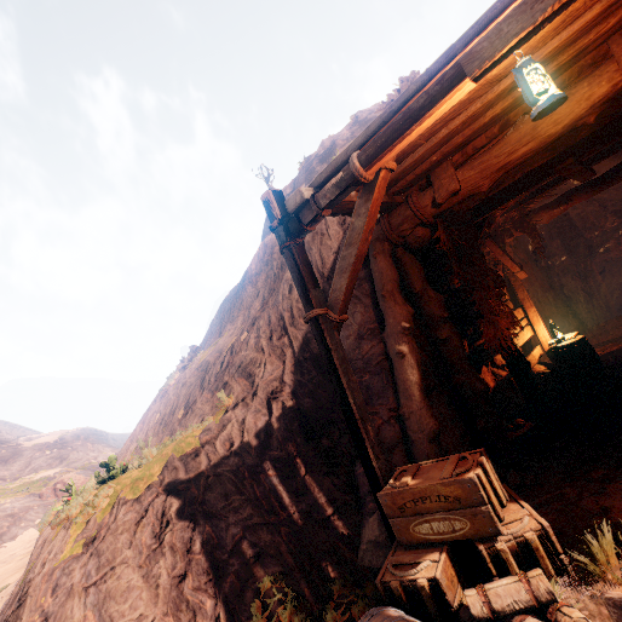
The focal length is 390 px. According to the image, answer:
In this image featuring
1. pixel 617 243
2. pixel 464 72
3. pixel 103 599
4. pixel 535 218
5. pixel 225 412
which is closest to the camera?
pixel 464 72

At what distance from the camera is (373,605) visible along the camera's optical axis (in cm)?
410

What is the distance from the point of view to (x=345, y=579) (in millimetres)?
4588

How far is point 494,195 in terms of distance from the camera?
7763 mm

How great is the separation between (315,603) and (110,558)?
2688 mm

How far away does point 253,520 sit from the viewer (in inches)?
201

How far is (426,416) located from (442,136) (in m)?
3.46

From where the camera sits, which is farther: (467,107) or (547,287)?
(547,287)

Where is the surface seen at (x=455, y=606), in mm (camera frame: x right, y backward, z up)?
(1307, -3418, -2694)

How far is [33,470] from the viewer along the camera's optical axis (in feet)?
156

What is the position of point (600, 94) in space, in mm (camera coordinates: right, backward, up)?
(3061, -4569, 2274)

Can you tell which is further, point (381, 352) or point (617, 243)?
point (617, 243)

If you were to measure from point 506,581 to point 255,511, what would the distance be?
10.5 ft

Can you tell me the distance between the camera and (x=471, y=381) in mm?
6246

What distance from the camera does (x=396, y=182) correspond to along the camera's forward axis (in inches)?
219

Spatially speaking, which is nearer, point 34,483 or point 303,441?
point 303,441

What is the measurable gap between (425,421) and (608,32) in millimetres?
4511

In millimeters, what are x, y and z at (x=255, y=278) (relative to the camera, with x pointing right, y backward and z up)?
(-1868, -12881, 1027)

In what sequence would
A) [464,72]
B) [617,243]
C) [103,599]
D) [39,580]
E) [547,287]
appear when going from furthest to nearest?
[617,243]
[547,287]
[39,580]
[103,599]
[464,72]

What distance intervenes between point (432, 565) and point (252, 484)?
9.39ft

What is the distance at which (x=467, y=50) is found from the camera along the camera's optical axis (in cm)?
347

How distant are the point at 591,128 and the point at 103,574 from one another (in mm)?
9545

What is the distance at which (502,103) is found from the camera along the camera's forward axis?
15.9 feet
